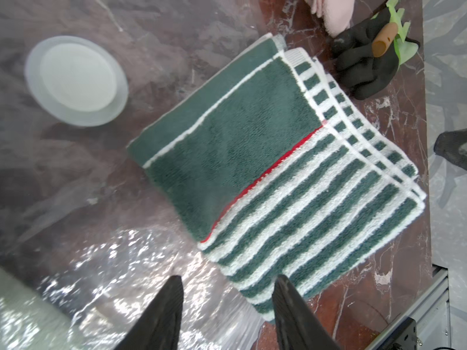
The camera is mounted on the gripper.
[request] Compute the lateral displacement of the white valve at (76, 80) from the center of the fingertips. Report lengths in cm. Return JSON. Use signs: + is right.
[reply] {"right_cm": -9.5}
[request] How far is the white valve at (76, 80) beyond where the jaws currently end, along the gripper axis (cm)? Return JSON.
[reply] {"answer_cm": 7.3}
